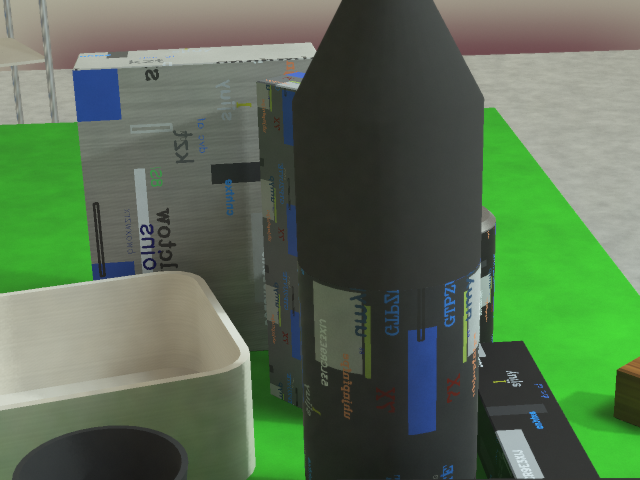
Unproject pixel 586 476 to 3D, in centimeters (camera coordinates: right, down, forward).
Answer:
(13.4, 11.9, 58.5)

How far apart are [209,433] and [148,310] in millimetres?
160

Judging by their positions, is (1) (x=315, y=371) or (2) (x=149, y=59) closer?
(1) (x=315, y=371)

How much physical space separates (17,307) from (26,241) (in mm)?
319

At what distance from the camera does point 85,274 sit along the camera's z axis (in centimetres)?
97.8

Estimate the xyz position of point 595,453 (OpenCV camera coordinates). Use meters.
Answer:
(0.162, 0.125, 0.683)

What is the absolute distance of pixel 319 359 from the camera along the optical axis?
55.0 centimetres

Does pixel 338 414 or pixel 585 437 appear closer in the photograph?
pixel 338 414

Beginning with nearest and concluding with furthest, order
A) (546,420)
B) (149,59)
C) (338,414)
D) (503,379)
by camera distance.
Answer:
(338,414) < (546,420) < (503,379) < (149,59)

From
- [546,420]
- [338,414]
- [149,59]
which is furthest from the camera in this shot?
[149,59]

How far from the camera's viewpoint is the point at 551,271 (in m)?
0.956

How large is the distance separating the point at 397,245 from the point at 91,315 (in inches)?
12.59

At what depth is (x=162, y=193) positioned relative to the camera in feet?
2.556

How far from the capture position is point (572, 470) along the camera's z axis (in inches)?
23.26

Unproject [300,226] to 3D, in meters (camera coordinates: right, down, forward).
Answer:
(-0.009, -0.006, 0.542)

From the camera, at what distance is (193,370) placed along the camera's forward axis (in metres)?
0.794

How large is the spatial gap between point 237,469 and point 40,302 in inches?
7.41

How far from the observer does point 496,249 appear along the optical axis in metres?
1.008

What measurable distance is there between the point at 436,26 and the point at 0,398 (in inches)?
16.26

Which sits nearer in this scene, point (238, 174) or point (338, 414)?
point (338, 414)

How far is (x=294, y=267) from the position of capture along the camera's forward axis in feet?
2.334

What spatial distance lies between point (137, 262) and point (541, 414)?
29.9 centimetres

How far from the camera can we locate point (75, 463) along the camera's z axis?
559 mm
